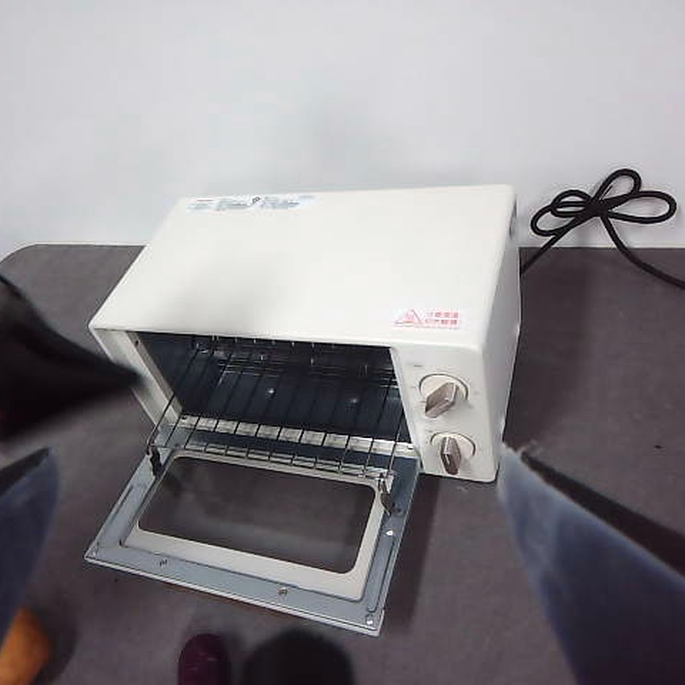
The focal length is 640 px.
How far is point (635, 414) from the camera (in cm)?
61.5
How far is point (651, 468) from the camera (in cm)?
57.4
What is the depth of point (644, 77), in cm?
63.1
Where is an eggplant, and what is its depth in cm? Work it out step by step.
Position in the image: (201, 661)
Opposite edges: (179, 658), (230, 658)
Span in the image = 230 - 179 = 51 px
Actual span ≈ 4.3 cm
Distance = focal length · actual span / span in the image = 640 · 4.3 / 51 = 54.0 cm
